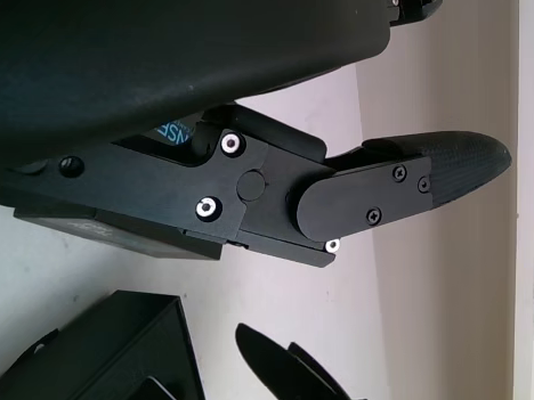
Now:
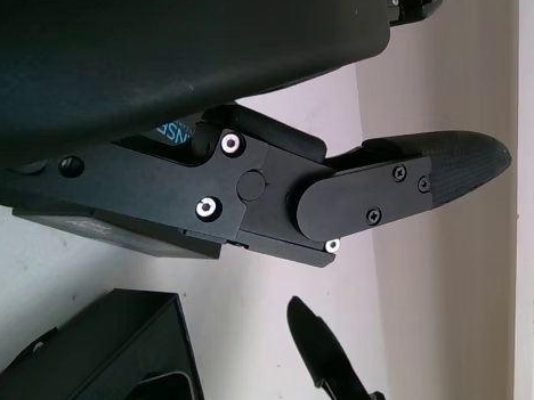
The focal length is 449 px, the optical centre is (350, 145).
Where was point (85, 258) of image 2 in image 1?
[86, 259]
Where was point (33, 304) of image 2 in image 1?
[35, 306]
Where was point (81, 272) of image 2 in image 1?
[82, 274]
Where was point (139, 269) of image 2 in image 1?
[141, 271]
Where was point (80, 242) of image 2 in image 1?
[81, 243]
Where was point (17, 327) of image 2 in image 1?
[19, 329]
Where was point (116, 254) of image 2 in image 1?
[118, 256]
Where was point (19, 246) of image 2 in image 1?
[21, 248]
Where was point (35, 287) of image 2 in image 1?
[37, 289]
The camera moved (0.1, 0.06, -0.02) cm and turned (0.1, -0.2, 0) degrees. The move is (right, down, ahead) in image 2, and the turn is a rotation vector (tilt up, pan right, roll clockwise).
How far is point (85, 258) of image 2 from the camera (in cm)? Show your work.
Same point in image 1: (86, 259)
Lens distortion: small
Corrected for the turn = (86, 259) rotated by (-0.1, 0.2, 0) degrees = (88, 260)
Shift in x = 88 − 85 = 3 px, too small to triangulate
Depth by eye ≈ 12.9 cm
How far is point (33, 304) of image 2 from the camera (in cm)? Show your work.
Same point in image 1: (35, 306)
Lens distortion: small
Corrected for the turn = (35, 306) rotated by (-0.1, 0.2, 0) degrees = (37, 306)
Shift in x = 37 − 33 = 4 px, too small to triangulate
Depth by eye ≈ 11.6 cm
